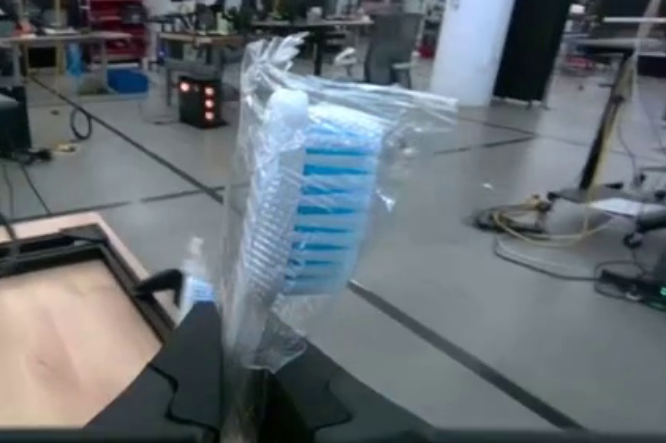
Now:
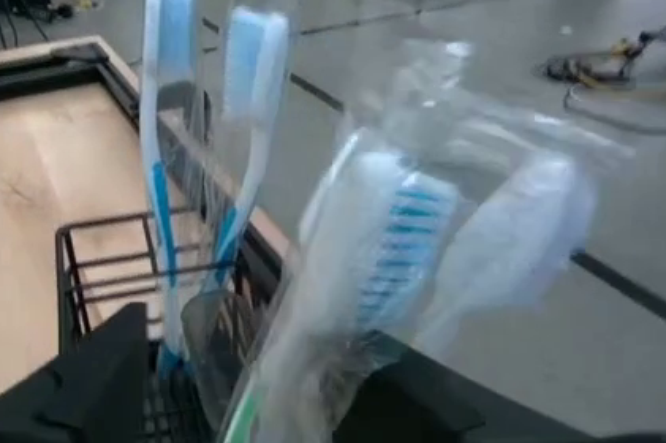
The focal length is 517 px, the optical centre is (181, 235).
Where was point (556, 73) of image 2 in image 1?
[484, 223]
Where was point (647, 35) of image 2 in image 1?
[553, 194]
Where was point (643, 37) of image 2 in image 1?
[550, 195]
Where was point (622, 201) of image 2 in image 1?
[554, 342]
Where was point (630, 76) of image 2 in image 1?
[544, 228]
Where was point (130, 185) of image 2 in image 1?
[137, 358]
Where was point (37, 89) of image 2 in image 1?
[49, 264]
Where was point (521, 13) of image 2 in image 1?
[449, 169]
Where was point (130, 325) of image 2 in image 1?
on the gripper
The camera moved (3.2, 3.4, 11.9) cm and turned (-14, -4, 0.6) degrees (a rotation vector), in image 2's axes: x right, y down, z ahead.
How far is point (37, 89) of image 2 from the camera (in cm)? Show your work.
Same point in image 1: (49, 264)
Lens distortion: small
Corrected for the turn = (49, 264) rotated by (14, 4, -0.6) degrees = (85, 138)
Disparity in y = 138 − 89 = 49 px
Pixels from centre = 138 − 235 = -97 px
Depth = (focal length × move down − pixels from centre × move ahead) / disparity = (517 × 3.4 − (-97) × 11.9) / 49 = (1757.8 − (-1154.3)) / 49 = 2912.1 / 49 = 59.4 cm
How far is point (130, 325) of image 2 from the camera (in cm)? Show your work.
Same point in image 1: it moves with the camera, so can't triangulate
Estimated depth ≈ 9.3 cm
